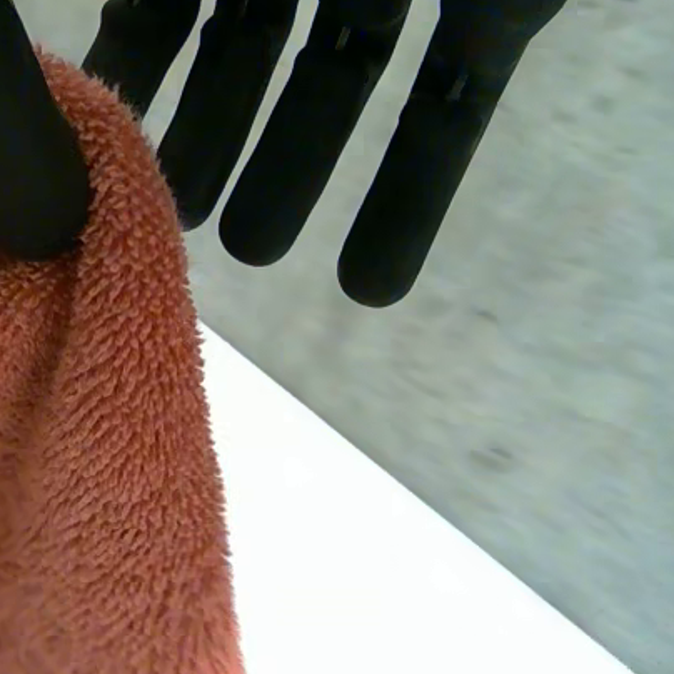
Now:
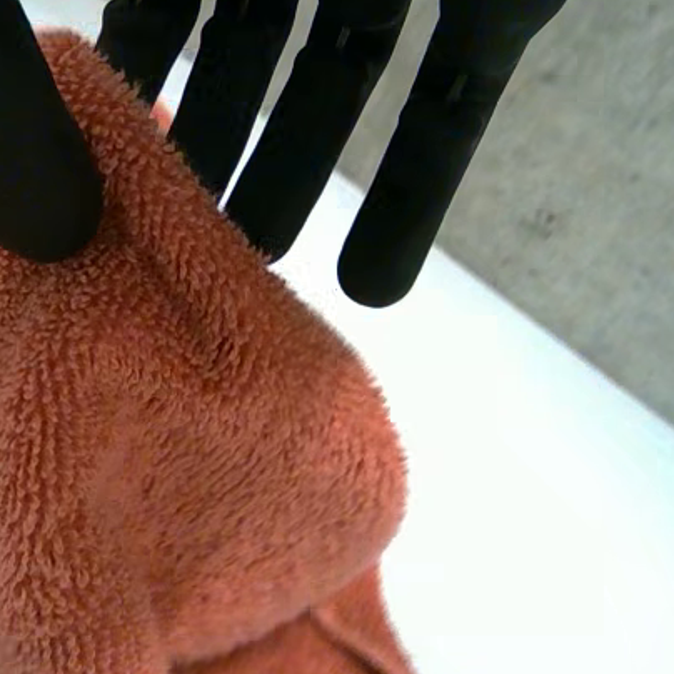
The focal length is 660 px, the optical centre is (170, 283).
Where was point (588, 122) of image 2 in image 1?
[526, 360]
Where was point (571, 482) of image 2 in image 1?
out of view
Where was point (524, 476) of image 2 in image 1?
out of view
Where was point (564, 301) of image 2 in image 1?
[522, 537]
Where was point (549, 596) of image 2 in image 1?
out of view
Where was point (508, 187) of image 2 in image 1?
[455, 418]
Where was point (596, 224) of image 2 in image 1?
[545, 460]
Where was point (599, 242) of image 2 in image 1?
[550, 479]
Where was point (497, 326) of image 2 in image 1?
[456, 568]
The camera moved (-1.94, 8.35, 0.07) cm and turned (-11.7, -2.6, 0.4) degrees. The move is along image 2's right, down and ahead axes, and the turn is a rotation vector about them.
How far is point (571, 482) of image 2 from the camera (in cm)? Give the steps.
Same point in image 1: out of view, so can't triangulate
Depth by eye ≈ 45.5 cm
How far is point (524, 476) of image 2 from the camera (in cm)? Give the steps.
Same point in image 1: out of view, so can't triangulate
Depth by eye ≈ 44.3 cm
